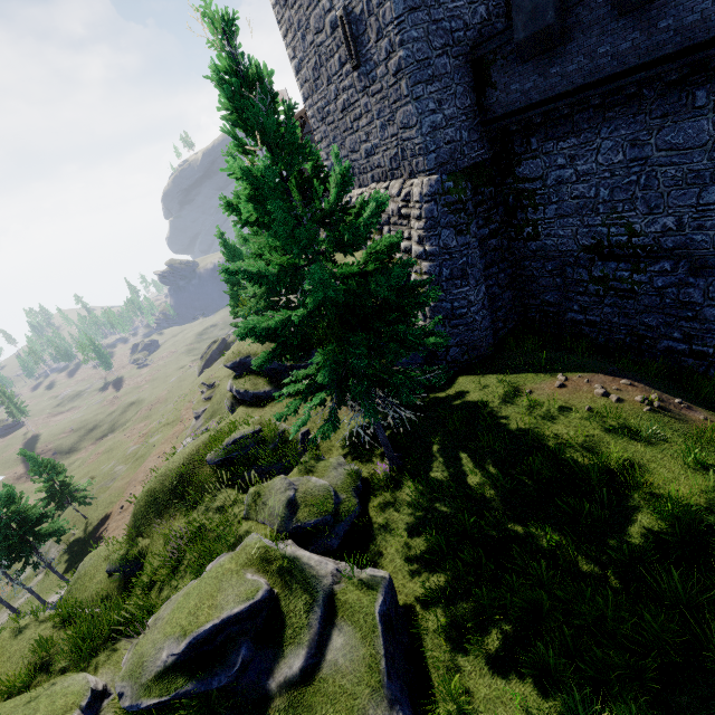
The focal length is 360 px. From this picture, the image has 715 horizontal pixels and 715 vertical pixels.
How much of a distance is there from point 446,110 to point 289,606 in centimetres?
1718

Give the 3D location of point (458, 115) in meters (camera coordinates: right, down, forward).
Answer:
(4.07, -9.73, 14.38)

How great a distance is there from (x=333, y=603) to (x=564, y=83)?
1703 centimetres

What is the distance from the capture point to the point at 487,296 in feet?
54.0

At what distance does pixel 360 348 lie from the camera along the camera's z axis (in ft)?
26.6

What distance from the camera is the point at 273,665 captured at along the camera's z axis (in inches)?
288

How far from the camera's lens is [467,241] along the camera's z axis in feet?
48.5

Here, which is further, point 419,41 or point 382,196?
point 419,41

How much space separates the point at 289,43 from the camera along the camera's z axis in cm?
1859

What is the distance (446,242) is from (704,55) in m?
8.26

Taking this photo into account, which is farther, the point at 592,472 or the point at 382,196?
the point at 592,472

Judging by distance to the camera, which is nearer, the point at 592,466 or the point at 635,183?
the point at 592,466

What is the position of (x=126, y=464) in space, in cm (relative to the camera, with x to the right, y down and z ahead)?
(-3374, 1560, 5228)

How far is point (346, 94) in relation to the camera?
1673 centimetres

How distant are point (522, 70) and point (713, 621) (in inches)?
633

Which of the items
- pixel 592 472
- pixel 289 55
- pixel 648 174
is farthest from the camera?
pixel 289 55

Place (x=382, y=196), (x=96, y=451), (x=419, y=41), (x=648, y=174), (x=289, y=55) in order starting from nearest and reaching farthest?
(x=382, y=196)
(x=648, y=174)
(x=419, y=41)
(x=289, y=55)
(x=96, y=451)

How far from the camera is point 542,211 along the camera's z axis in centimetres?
1524

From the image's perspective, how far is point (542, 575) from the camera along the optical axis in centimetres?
791

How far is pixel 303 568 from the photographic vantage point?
8.70 metres

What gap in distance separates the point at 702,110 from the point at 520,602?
46.1 ft

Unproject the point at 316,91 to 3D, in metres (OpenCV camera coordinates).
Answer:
(-2.13, -13.90, 18.66)

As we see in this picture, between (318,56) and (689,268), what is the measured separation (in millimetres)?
18105
